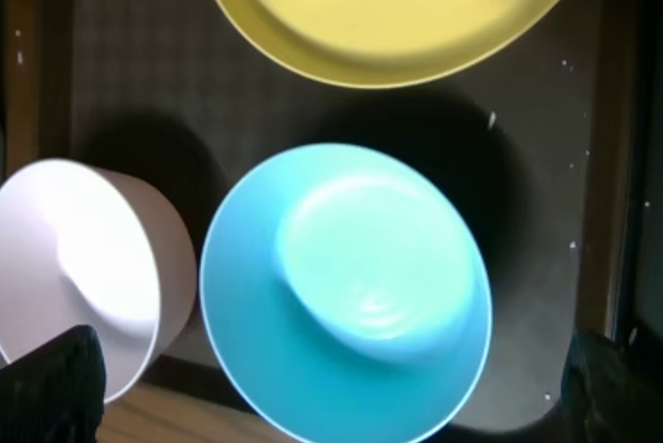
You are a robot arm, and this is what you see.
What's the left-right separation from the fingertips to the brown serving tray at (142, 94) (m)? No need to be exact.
0.10 metres left

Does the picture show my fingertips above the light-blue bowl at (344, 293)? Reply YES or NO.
NO

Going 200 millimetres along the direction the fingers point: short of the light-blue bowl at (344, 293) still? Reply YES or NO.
NO

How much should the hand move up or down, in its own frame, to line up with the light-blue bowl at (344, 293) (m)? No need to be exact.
0.09 metres down

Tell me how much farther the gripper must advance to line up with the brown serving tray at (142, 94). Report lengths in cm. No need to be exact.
23 centimetres

